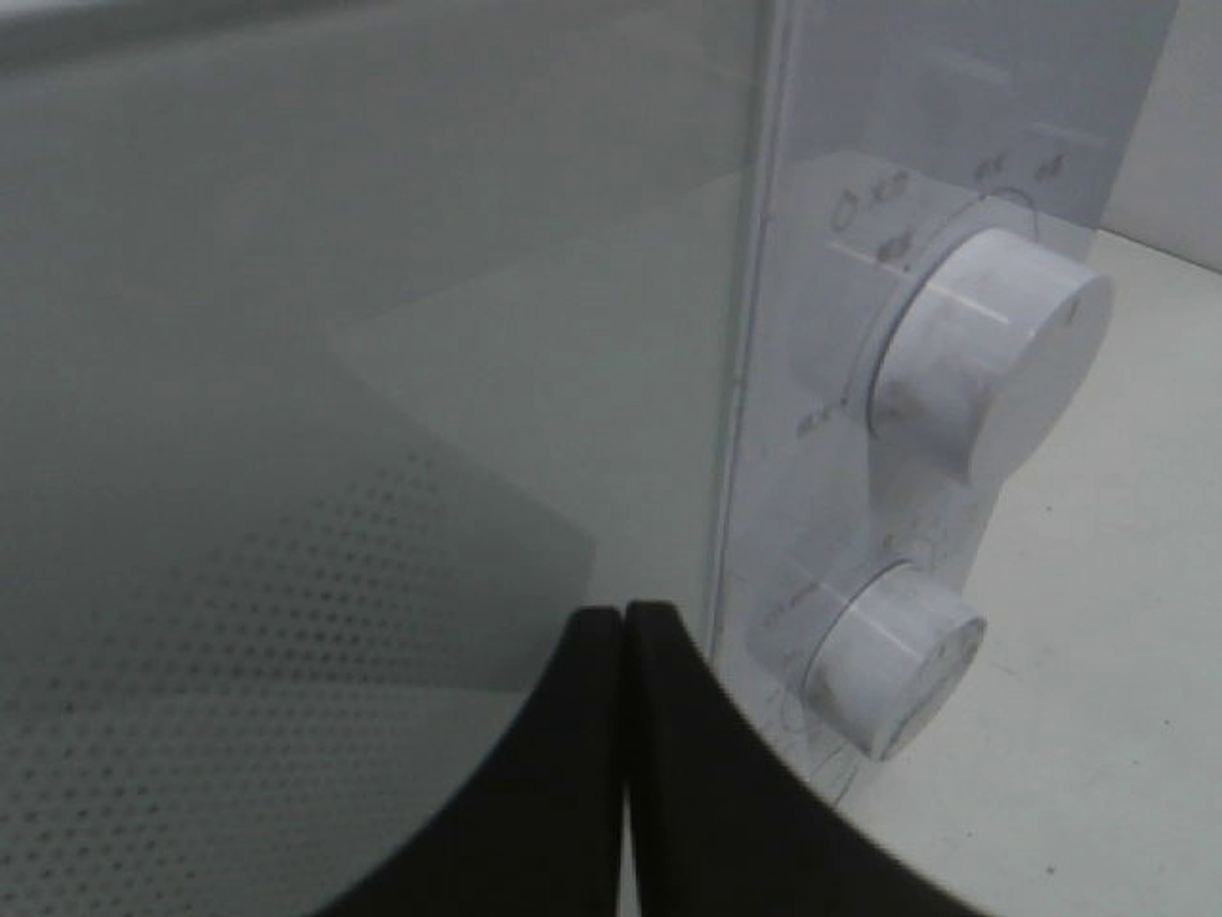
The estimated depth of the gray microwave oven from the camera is 8 cm.
